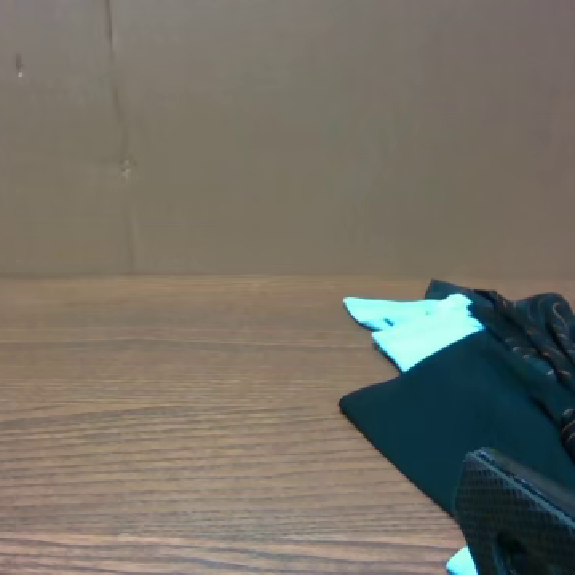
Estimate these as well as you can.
**how far do I still have to push forward to be even with the black garment at (456, 408)**
Close to 238 mm.

**how far do I still have to push forward to be even with the light-blue garment at (417, 326)**
Close to 355 mm.

**The light-blue garment at (417, 326) is to the right of the end effector, true? Reply YES or NO.**
YES.

**Which way to the black garment at (456, 408) from the tool tip, left or right?**
Right for the black garment at (456, 408).

